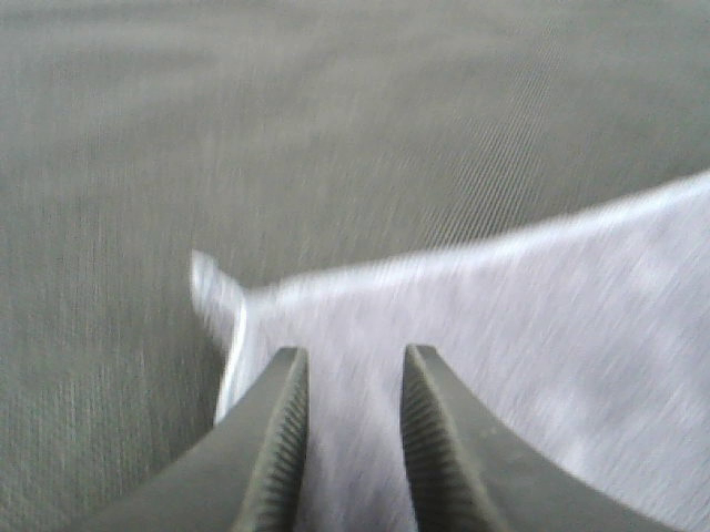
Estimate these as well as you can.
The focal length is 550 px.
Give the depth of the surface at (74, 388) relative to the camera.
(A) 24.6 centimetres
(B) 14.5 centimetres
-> B
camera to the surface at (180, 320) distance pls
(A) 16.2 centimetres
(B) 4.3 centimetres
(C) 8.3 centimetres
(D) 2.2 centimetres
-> A
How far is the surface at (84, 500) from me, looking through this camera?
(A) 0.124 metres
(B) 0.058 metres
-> A
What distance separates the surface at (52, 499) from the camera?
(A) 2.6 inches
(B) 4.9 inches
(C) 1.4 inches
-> B
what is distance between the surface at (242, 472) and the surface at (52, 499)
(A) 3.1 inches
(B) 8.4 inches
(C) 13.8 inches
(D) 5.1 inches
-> A
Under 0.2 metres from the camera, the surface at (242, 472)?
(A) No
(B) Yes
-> B
